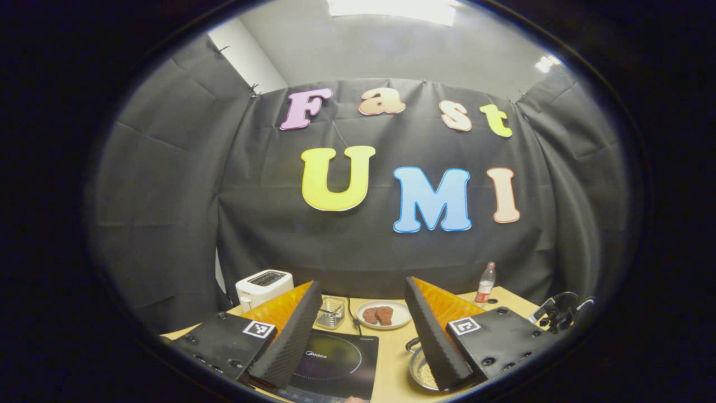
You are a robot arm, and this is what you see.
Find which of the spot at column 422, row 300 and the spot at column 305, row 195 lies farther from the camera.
I'd go with the spot at column 305, row 195.
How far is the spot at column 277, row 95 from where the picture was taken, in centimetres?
It's 97.0 centimeters away.
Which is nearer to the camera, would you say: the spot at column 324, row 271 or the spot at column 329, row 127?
It looks like the spot at column 324, row 271 is nearer.
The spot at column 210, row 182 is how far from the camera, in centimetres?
I'd say 72.9 centimeters.
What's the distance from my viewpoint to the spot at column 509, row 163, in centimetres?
It's roughly 74.6 centimeters from the lens.
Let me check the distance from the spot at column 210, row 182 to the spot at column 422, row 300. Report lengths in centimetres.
I get 107.9 centimeters.
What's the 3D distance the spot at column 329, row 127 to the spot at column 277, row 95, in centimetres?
I get 61.3 centimeters.
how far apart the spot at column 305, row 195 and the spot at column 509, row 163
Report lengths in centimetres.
I'd say 114.5 centimeters.
